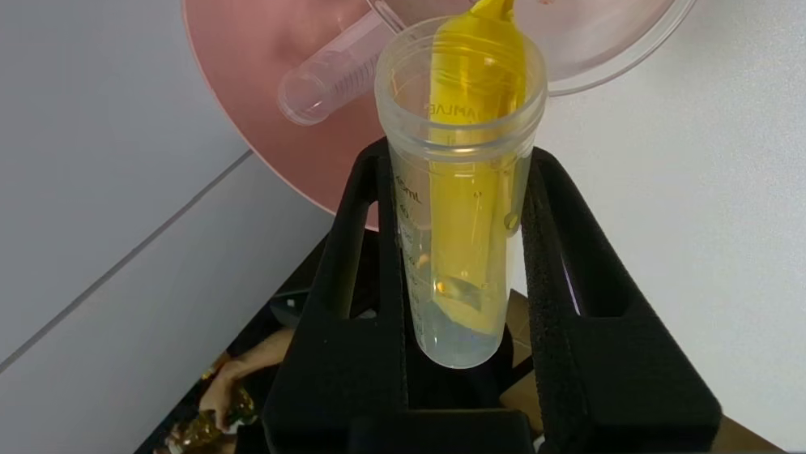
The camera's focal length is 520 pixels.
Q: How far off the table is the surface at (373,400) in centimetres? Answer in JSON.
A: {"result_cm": 18.2}
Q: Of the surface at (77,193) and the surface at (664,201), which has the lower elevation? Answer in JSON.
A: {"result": "surface at (664,201)"}
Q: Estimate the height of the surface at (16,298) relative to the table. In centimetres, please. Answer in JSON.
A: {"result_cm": 20.2}
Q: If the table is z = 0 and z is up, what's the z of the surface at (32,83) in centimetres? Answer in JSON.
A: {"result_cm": 13.0}
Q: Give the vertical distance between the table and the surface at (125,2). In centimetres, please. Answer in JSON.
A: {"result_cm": 6.9}
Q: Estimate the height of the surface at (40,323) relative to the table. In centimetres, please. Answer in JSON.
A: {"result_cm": 20.3}
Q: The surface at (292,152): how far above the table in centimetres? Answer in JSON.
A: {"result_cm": 6.8}
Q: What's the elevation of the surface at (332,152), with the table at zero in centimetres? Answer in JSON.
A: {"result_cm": 5.4}
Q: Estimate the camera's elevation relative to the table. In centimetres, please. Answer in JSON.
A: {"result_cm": 19.9}
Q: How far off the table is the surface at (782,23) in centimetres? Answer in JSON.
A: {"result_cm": 0.0}
